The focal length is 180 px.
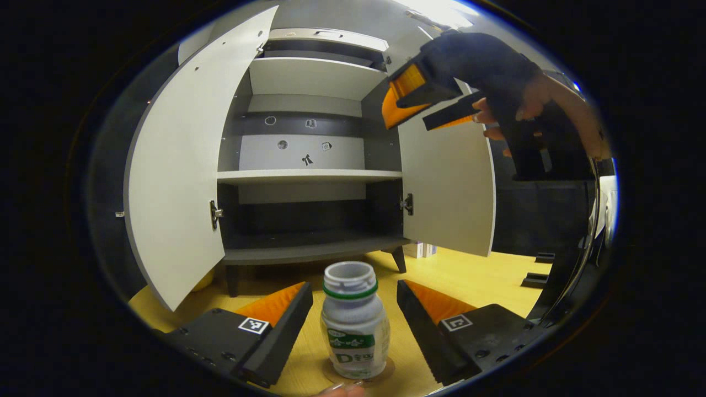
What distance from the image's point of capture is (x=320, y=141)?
0.66 meters

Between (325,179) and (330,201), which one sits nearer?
(325,179)

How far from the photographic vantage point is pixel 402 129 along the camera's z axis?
45.6 centimetres

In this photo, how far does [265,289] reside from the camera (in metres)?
0.41

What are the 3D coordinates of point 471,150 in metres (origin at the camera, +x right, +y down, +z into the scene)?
(0.232, -0.111, 0.275)

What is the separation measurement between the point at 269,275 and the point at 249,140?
1.842 ft

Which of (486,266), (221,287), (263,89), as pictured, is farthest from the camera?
(263,89)

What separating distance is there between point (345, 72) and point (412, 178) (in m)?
0.50

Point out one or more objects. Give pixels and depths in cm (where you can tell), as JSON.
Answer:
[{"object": "curved black stand", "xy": [536, 281]}, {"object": "small white bottle", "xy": [354, 322]}, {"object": "grey cabinet", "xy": [309, 176], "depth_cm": 39.1}, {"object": "round brown coaster", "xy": [386, 371]}]

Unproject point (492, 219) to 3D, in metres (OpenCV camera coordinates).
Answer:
(0.258, 0.039, 0.247)

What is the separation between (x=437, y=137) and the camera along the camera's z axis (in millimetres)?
348

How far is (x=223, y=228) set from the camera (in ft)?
1.19

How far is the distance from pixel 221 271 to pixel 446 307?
2.211ft

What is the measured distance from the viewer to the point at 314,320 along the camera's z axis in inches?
11.70

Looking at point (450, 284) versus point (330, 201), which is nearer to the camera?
point (450, 284)

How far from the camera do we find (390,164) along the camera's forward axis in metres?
0.55

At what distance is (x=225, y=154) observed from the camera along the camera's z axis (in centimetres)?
37.3

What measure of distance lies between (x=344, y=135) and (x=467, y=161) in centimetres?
53.5
